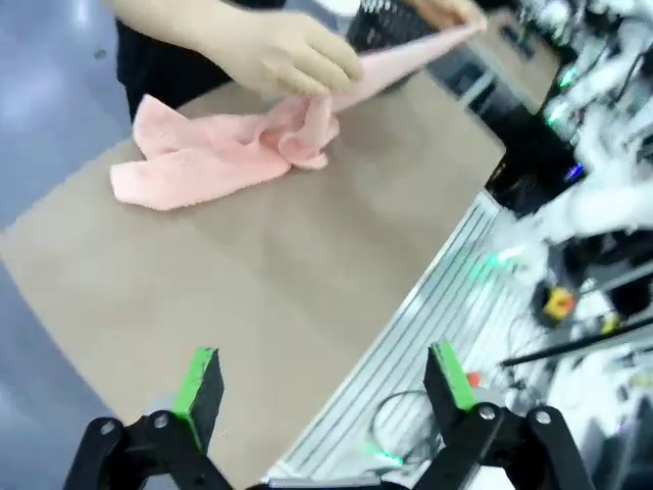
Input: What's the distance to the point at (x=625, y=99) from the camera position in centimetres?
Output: 208.6cm
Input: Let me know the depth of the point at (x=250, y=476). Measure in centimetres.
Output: 49.8cm
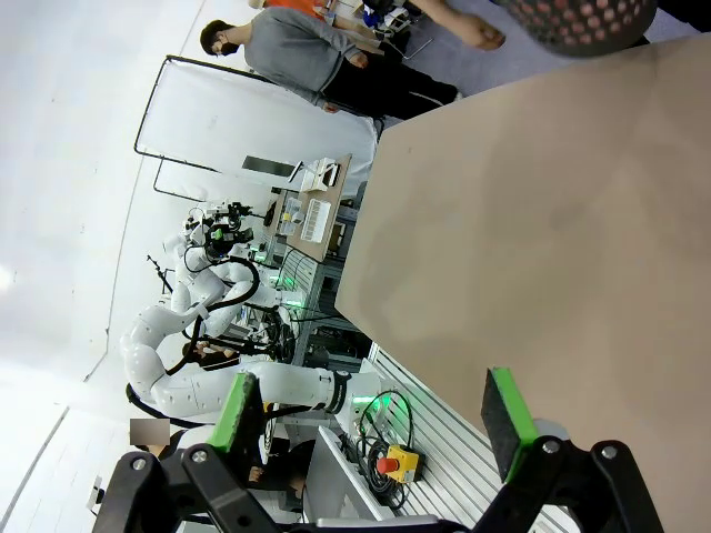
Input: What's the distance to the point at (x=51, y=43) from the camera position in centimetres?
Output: 286.4cm
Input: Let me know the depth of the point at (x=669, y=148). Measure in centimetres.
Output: 35.3cm
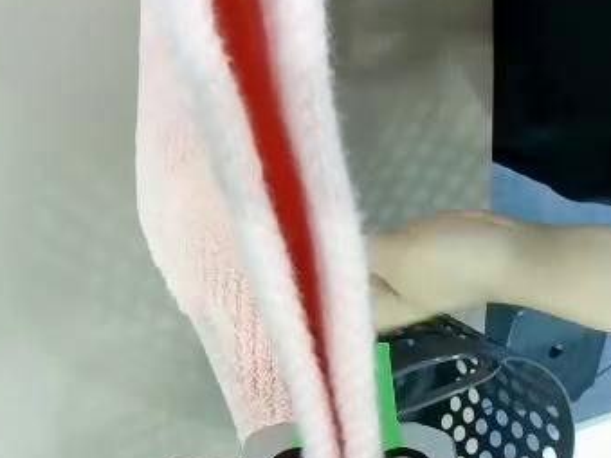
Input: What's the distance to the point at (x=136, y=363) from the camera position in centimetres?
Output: 54.3cm
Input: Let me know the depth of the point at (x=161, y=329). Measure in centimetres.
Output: 54.0cm
